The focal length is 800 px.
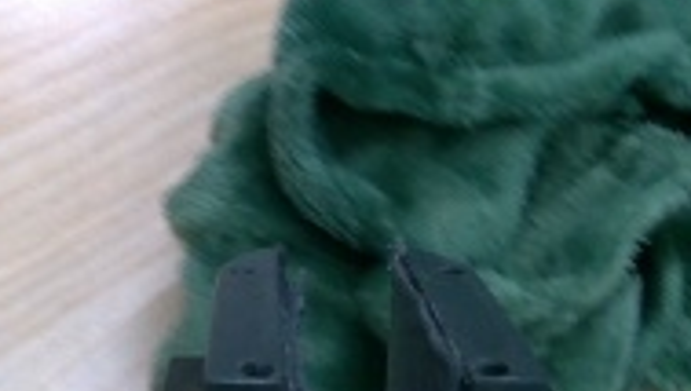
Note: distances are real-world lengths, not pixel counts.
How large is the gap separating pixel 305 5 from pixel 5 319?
0.101m

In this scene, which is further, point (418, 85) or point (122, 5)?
point (122, 5)

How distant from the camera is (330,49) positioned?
0.153 m

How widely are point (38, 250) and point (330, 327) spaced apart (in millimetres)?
85

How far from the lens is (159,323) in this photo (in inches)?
7.50

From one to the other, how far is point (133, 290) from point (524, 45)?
0.107m

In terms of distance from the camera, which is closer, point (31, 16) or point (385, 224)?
point (385, 224)

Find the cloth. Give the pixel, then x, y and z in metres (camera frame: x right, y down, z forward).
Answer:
(520,107), at (0.033, -0.016, 0.158)

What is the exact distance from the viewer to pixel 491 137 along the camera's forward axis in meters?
0.160

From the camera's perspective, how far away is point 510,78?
158mm

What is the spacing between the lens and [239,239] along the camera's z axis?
148 millimetres

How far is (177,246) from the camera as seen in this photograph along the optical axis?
0.672 ft

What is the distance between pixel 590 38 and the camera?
168mm

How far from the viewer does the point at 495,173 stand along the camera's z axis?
0.158 m

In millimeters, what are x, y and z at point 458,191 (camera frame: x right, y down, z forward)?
(21, 0, 154)

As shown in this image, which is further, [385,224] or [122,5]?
[122,5]

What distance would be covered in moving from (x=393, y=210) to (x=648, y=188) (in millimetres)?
51

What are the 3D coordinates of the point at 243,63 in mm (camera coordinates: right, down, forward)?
(-33, -41, 251)
